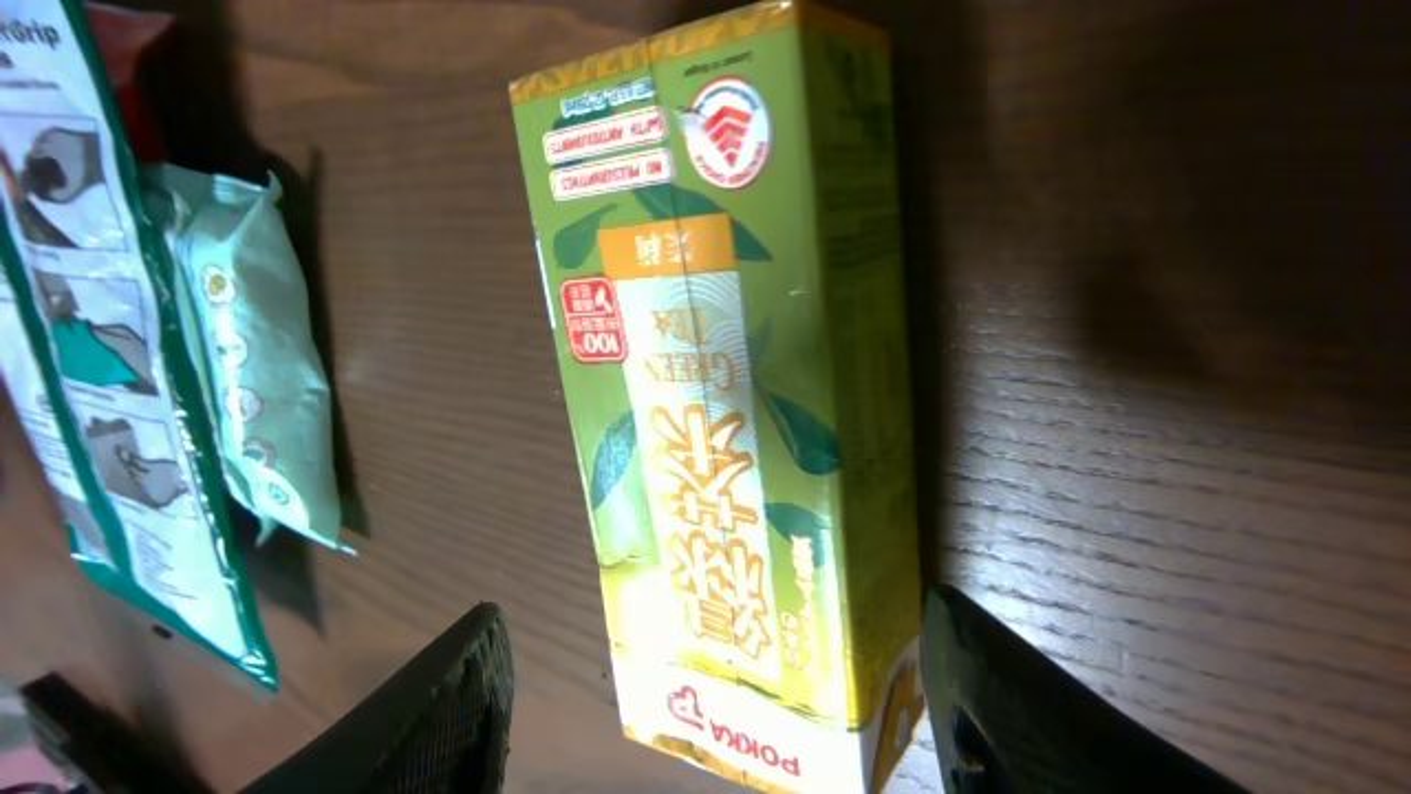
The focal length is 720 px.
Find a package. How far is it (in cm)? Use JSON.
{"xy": [708, 153], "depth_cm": 10.4}
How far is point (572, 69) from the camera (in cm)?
11.2
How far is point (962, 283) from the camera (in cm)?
12.7
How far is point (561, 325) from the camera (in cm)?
12.9
